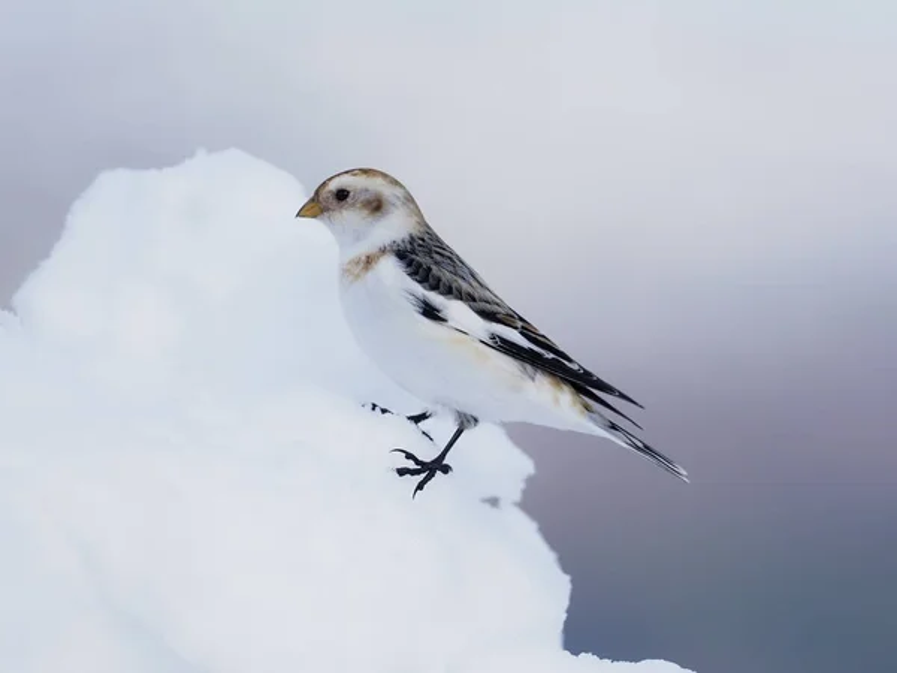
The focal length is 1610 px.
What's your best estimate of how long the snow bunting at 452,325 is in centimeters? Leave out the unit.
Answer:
16.0
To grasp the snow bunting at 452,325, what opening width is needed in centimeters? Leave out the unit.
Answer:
7.0
